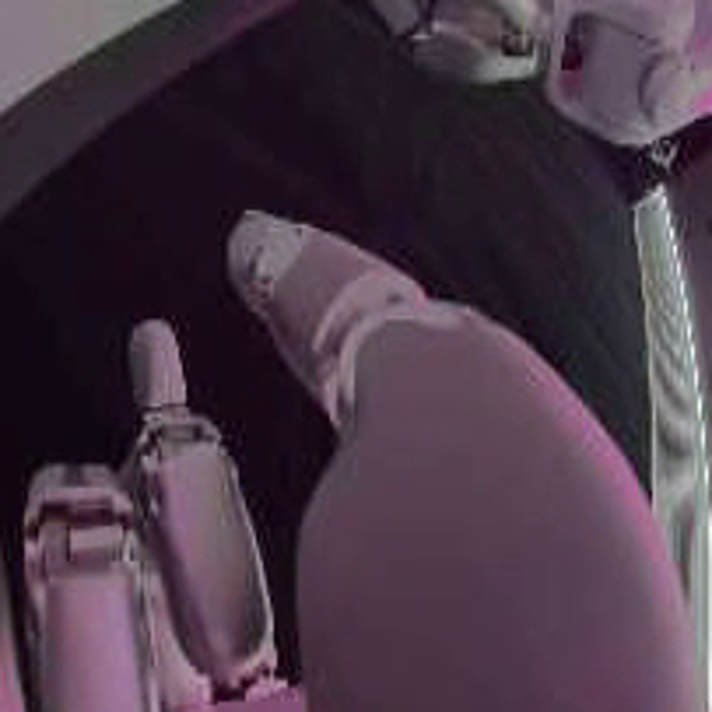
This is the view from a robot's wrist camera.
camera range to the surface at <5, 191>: 229 millimetres
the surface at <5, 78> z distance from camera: 164 millimetres
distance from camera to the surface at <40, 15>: 160 millimetres
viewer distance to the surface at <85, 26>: 197 millimetres
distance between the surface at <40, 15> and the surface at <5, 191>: 108 millimetres
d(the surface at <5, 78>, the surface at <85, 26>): 52 millimetres
